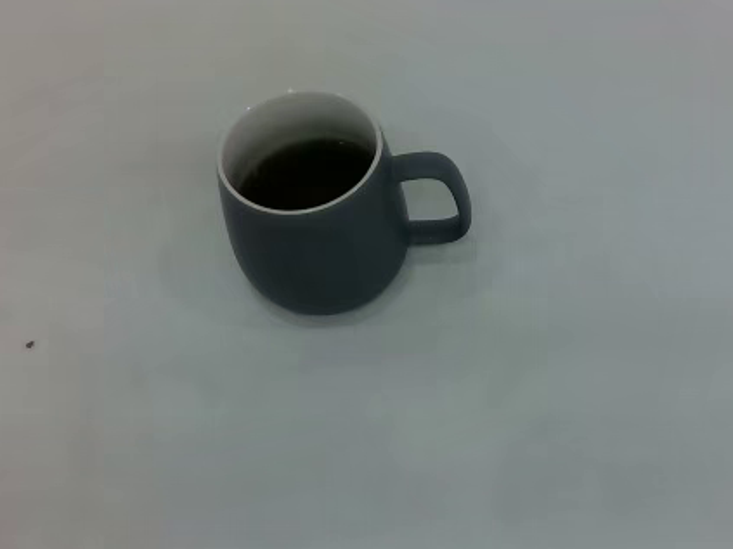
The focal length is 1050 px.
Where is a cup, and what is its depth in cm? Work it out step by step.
Location: (326, 258)
Endpoints: (267, 102), (391, 279)
Span in the image = √((391 − 267)² + (279 − 102)²) = 216 px
Physical span ≈ 11.3 cm
Depth = focal length × physical span / span in the image = 1050 × 11.3 / 216 = 54.9 cm
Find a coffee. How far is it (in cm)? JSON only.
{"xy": [316, 172], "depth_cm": 58.6}
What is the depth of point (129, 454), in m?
0.540
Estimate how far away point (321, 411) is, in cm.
54.9
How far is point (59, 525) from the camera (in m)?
0.521
